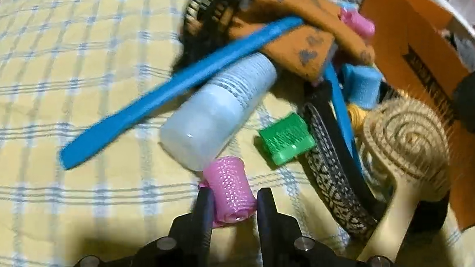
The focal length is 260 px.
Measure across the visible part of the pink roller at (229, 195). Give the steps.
Physical size ≈ 3.5 cm
Opposite edges: (217, 159), (238, 222)
Size in the image = √((238 − 217)² + (222 − 159)²) = 66 px
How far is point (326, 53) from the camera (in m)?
0.162
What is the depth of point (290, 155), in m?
0.147
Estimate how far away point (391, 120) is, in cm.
16.1
